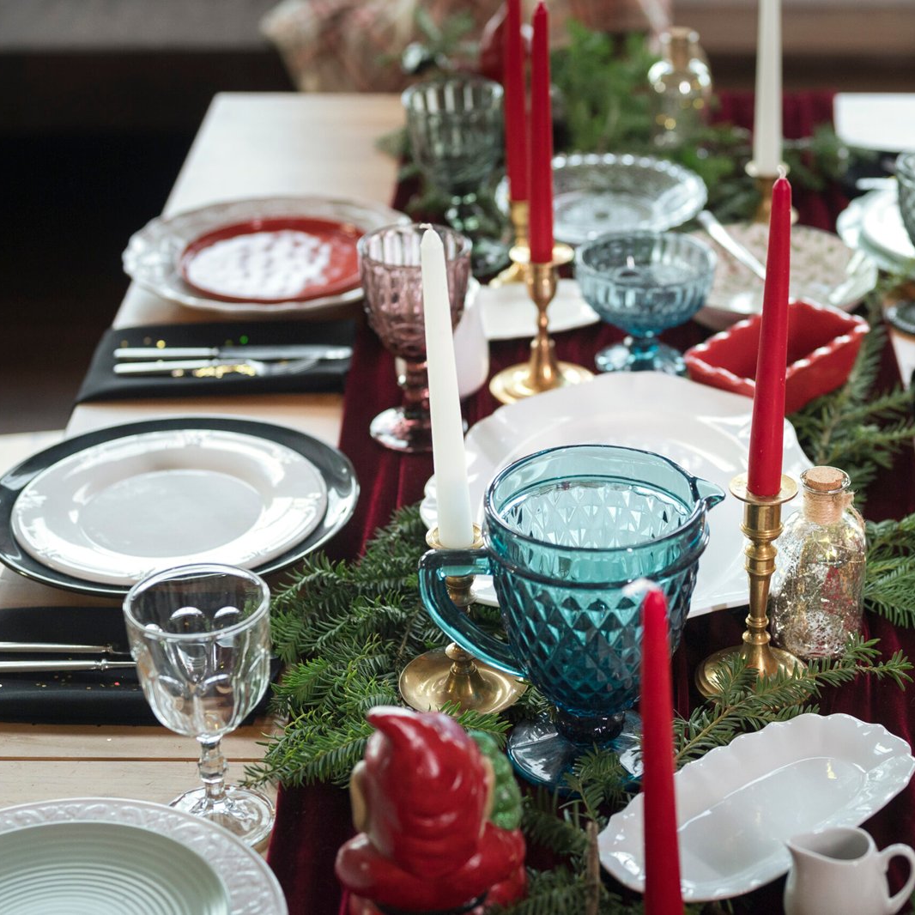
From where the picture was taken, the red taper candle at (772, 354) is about 1.45 m away.
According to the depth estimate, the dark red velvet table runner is 1.59 m from the camera.
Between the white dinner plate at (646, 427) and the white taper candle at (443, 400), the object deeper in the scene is the white dinner plate.
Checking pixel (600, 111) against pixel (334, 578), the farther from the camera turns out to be pixel (600, 111).
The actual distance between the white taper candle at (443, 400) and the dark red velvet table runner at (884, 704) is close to 0.41 m.
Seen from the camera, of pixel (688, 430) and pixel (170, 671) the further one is pixel (688, 430).
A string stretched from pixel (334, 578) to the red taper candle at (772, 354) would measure 0.44 m.
